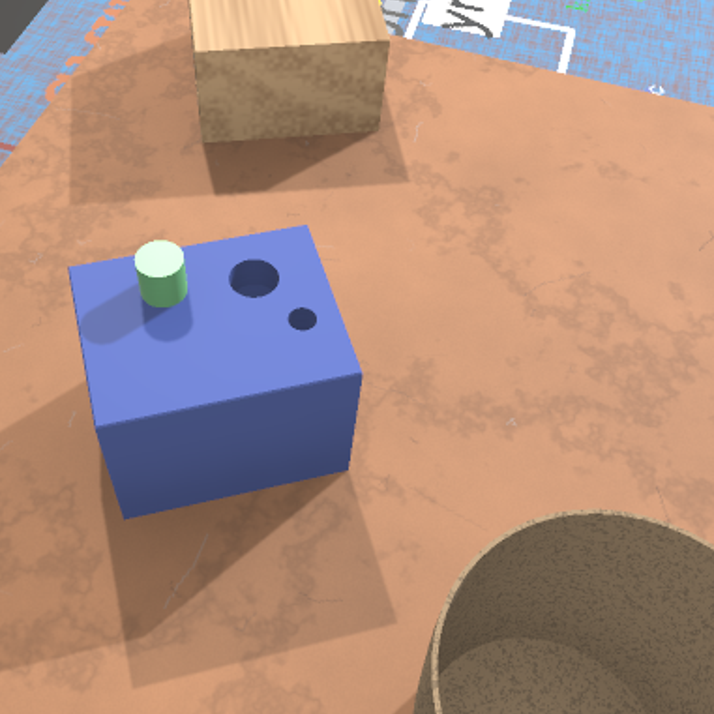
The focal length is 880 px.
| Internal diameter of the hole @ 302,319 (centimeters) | 0.8 centimeters |
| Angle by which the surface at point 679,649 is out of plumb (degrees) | 4 deg |
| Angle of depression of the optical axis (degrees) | 53 deg |
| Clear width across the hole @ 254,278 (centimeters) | 1.5 centimeters |
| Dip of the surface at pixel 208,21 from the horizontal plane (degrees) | 0 deg |
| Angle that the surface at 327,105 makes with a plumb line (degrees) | 0 deg |
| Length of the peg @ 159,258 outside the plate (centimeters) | 1.3 centimeters |
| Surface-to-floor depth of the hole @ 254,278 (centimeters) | 1.1 centimeters |
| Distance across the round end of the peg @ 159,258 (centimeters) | 1.4 centimeters |
